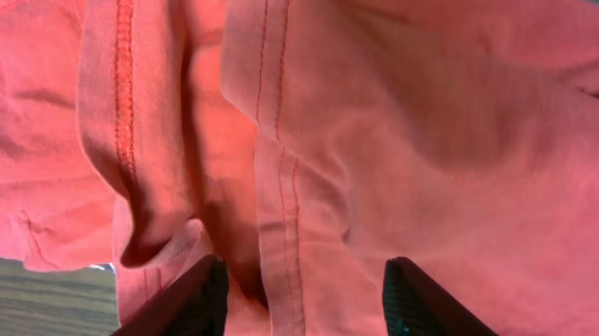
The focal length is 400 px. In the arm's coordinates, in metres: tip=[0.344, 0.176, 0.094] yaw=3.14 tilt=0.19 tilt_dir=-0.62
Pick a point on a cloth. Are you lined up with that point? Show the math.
Cloth: pixel (309, 105)
Where the gripper would land: (331, 164)
Offset right in the picture ≈ -0.009 m
Offset up in the picture ≈ 0.024 m
Picture right, in the arm's axes = (cos(yaw), sin(yaw)) = (cos(3.14), sin(3.14)) = (-1.000, 0.002)
Picture up, in the arm's axes = (-sin(yaw), cos(yaw)) = (-0.002, -1.000)
Move = offset right × picture right + offset up × picture up = -0.009 × (-1.000, 0.002) + 0.024 × (-0.002, -1.000) = (0.009, -0.024) m
Goal = tip + move = (0.344, 0.176) + (0.009, -0.024) = (0.353, 0.152) m
Length of the move = √(0.009² + (-0.024)²) = 0.026 m
Lined up (within 0.02 m)? 0.026 ≥ 0.02, so no
